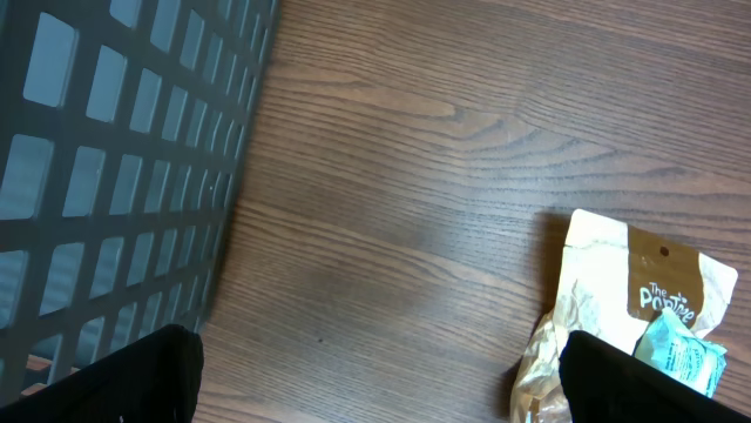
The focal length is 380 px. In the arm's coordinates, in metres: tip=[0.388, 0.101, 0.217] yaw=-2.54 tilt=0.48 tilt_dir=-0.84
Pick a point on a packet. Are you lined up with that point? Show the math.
Packet: at (687, 357)
Going straight down, the gripper lands at: (393, 257)
Gap right in the picture ≈ 0.187 m
Gap up in the picture ≈ -0.053 m
Picture right, in the arm's axes = (cos(yaw), sin(yaw)) = (cos(-2.54), sin(-2.54)) = (-0.824, -0.566)
Picture up, in the arm's axes = (-sin(yaw), cos(yaw)) = (0.566, -0.824)
Move = gap right × picture right + gap up × picture up = 0.187 × (-0.824, -0.566) + (-0.053) × (0.566, -0.824) = (-0.184, -0.062) m
New position = tip + move = (0.388, 0.101) + (-0.184, -0.062) = (0.204, 0.039) m
Length of the move = √((-0.184)² + (-0.062)²) = 0.194 m
Lined up (within 0.02 m)? 0.194 ≥ 0.02, so no
